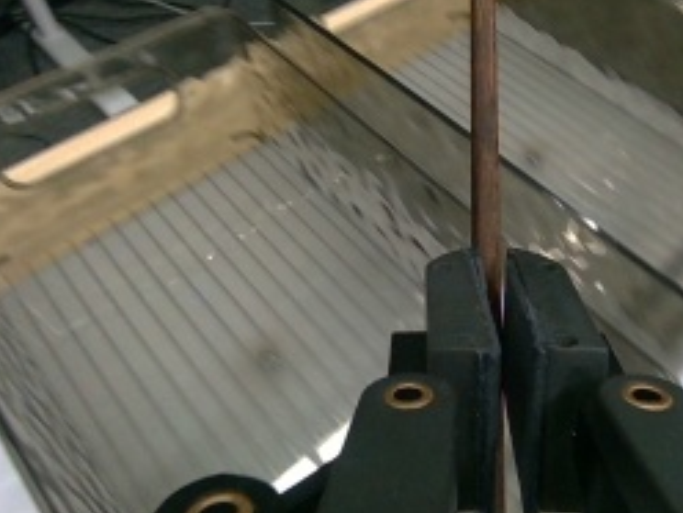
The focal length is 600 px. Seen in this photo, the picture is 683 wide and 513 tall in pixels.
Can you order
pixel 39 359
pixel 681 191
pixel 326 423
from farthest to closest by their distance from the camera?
pixel 681 191
pixel 39 359
pixel 326 423

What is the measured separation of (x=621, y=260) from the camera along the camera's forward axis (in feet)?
0.646

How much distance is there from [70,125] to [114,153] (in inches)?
0.99

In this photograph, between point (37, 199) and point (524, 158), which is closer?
point (37, 199)

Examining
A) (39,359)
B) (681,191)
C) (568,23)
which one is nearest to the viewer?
(39,359)

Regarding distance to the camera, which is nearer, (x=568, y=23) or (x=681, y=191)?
(x=681, y=191)

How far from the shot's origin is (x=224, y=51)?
0.304 m

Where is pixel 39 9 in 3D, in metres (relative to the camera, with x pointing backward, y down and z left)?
(-1.503, -0.567, 0.681)

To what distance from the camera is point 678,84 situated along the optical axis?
317mm

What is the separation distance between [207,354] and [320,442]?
0.211ft

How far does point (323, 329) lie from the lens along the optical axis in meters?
0.272

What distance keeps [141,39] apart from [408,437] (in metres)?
0.268

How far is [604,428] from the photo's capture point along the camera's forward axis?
0.063m

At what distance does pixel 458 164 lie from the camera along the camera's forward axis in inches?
9.78

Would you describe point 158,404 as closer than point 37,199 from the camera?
Yes

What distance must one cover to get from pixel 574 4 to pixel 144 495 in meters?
0.337

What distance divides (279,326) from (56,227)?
123 millimetres

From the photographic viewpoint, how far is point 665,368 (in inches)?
8.39

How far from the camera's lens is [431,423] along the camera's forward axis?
6.4 cm

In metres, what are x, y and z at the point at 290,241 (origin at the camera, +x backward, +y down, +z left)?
(-0.301, -0.007, 0.023)

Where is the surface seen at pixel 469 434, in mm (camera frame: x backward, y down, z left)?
(-74, 23, -16)

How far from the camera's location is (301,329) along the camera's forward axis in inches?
10.75
